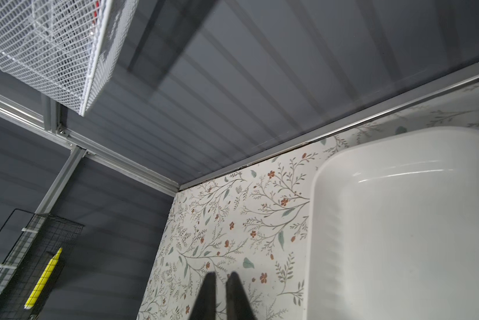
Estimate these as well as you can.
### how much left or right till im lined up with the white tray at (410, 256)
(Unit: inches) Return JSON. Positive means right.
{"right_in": 8.2}

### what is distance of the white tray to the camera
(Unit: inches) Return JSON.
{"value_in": 8.4}

